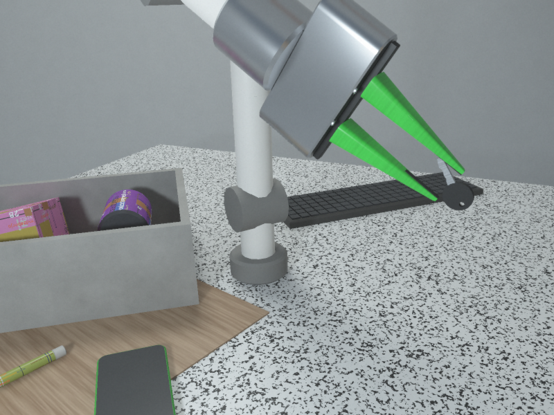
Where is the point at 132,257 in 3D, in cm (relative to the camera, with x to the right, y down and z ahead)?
(-18.6, 6.5, 64.7)

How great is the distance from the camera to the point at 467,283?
0.725m

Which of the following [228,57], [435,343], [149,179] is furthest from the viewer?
[149,179]

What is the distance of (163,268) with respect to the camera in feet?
2.171

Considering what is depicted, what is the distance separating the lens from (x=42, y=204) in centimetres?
73.2

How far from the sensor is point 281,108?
425 millimetres

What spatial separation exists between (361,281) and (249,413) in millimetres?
296

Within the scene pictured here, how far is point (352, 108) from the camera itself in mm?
403

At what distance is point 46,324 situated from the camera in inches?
25.74

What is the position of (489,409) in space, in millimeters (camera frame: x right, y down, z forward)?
(211, 200, 500)

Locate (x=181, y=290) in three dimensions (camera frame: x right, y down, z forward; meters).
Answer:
(-0.129, 0.112, 0.679)

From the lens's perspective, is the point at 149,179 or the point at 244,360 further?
the point at 149,179

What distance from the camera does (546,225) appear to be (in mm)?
902

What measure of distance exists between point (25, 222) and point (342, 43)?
1.672ft

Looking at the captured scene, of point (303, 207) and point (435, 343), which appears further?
point (303, 207)

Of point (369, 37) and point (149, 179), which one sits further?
point (149, 179)

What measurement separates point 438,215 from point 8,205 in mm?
762

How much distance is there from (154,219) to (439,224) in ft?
1.693

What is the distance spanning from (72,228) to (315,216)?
43.0 cm

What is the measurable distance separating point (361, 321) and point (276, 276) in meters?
0.152

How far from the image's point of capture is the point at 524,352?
578mm

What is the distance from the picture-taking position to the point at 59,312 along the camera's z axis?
652 millimetres

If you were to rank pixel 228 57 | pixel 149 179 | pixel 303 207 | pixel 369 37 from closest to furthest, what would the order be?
1. pixel 369 37
2. pixel 228 57
3. pixel 149 179
4. pixel 303 207
